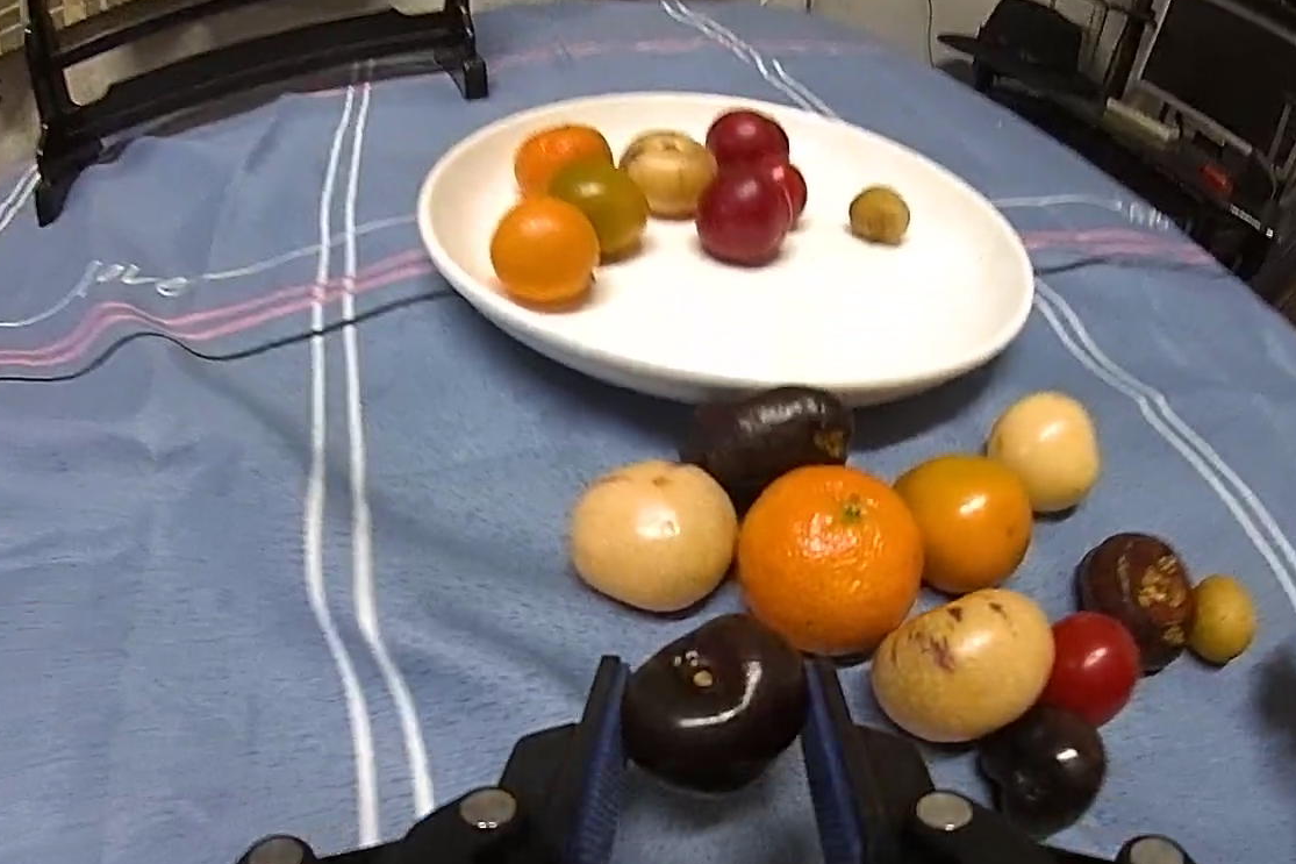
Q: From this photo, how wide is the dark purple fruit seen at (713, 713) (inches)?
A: It measures about 1.2 in.
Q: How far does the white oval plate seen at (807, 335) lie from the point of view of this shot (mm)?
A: The camera is 261 mm from the white oval plate seen at (807, 335).
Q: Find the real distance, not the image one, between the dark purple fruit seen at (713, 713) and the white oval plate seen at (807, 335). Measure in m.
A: Roughly 0.186 m in a straight line.
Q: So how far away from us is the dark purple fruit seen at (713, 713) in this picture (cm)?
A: About 10.3 cm from the camera.
